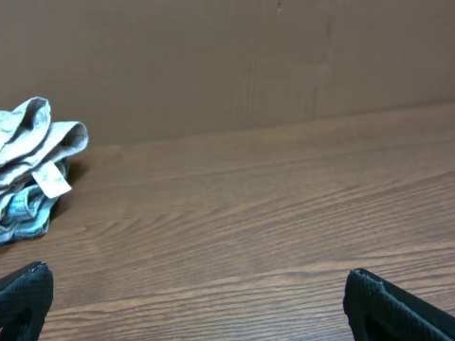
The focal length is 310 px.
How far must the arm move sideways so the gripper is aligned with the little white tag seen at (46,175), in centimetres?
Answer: Left 20.0cm
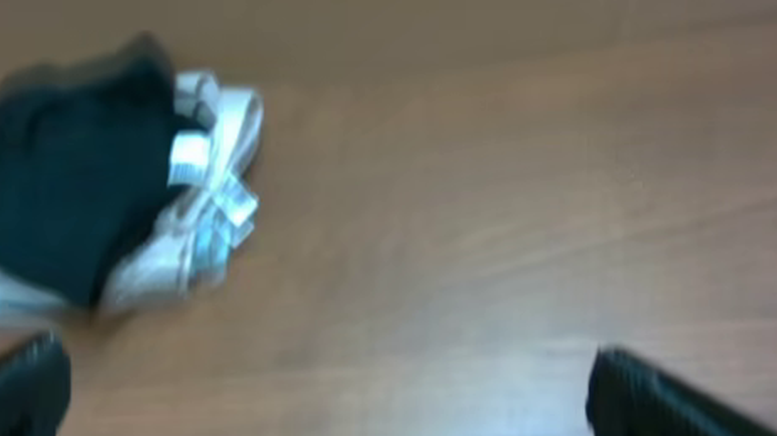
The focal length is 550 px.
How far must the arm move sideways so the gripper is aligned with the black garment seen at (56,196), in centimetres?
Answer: Left 23.0cm
